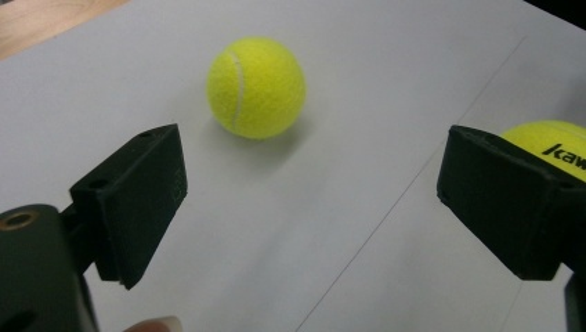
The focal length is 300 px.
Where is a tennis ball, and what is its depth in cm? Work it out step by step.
Location: (254, 76)
Opposite edges: (256, 38), (256, 137)
Span in the image = 137 - 38 = 99 px
Physical span ~ 6.2 cm
Depth = focal length * physical span / span in the image = 300 * 6.2 / 99 = 18.8 cm
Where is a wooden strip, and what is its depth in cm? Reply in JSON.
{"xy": [35, 20], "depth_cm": 29.1}
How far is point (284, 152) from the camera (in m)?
0.221
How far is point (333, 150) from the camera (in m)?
0.226
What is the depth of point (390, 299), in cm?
18.1
